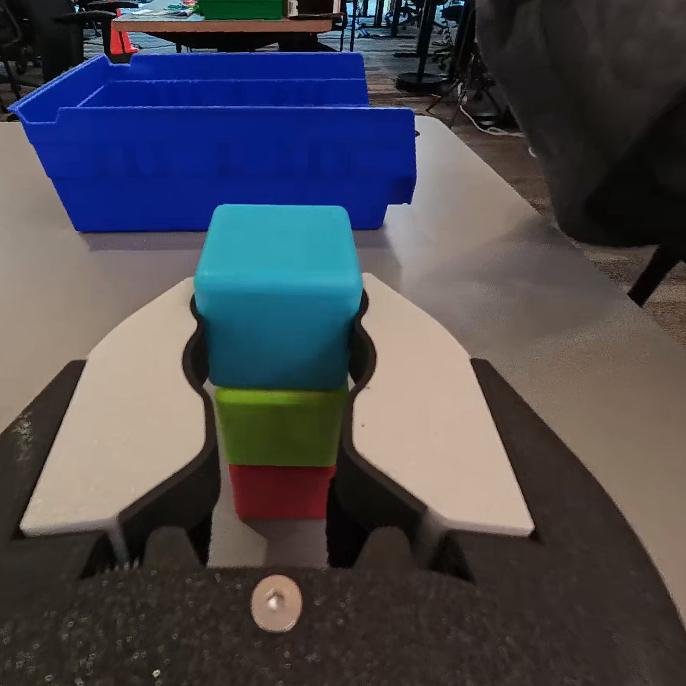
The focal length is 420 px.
lens-to-point at x=646, y=271 distance: 29 inches
est. distance the point at x=637, y=386 to the point at x=646, y=271: 23 inches
estimated depth of the point at x=621, y=24: 10 inches
the point at x=354, y=343 depth from viewpoint: 4 inches
range offset the point at x=450, y=233 behind the point at x=637, y=386: 4 inches
